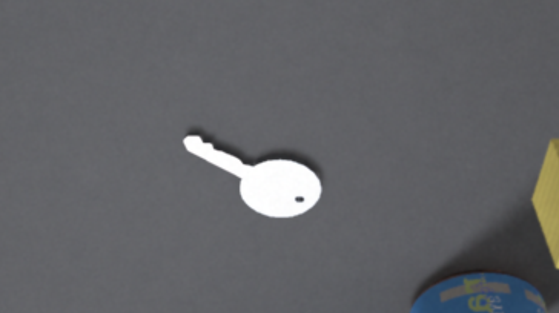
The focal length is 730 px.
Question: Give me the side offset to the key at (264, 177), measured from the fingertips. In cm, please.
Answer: right: 0.1 cm

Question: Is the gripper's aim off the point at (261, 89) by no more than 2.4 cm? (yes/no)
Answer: no

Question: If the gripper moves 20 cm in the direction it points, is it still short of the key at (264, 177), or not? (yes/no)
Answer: no

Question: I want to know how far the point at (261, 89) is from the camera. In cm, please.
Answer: 22.5 cm

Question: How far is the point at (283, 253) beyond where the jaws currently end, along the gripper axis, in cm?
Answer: 9.7 cm

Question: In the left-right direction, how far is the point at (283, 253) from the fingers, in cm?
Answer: right: 0.6 cm

